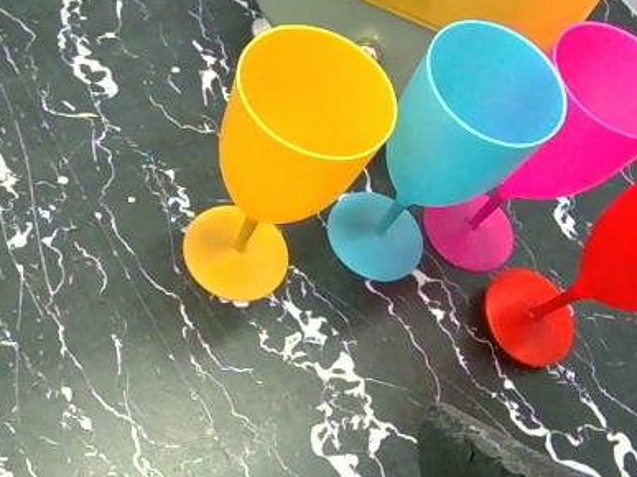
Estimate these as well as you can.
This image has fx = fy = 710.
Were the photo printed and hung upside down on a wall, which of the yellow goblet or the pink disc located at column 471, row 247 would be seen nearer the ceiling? the pink disc
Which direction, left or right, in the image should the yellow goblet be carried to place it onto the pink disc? right
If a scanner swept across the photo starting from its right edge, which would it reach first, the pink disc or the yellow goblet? the pink disc
